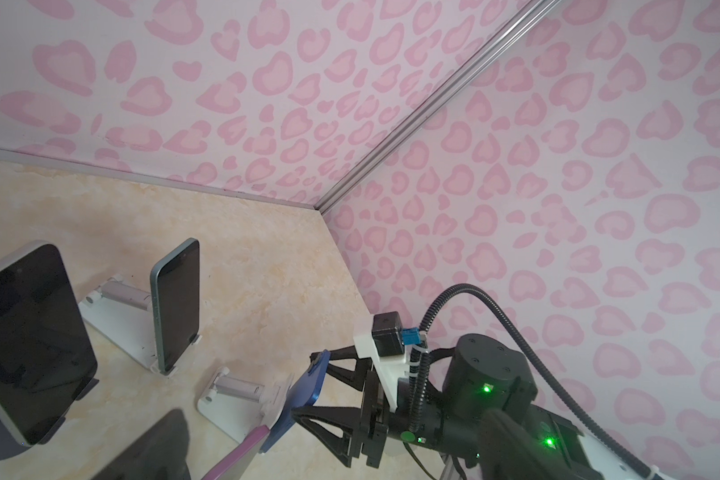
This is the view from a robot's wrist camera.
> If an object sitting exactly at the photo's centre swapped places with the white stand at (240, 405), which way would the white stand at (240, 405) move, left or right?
Right
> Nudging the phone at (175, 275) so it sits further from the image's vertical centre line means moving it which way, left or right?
Left
